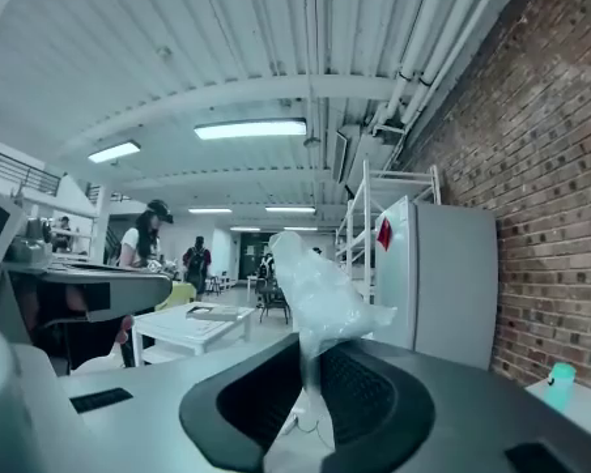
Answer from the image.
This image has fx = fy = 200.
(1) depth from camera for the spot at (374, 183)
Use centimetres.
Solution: 145.3 centimetres
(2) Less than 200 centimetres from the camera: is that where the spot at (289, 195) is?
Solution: no
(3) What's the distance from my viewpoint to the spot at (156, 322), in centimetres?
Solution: 101.6 centimetres
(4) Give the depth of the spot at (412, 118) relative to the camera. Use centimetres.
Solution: 137.2 centimetres
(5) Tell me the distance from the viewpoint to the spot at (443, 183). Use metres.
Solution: 1.279 metres
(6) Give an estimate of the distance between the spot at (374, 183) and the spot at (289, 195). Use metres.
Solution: 2.704 metres
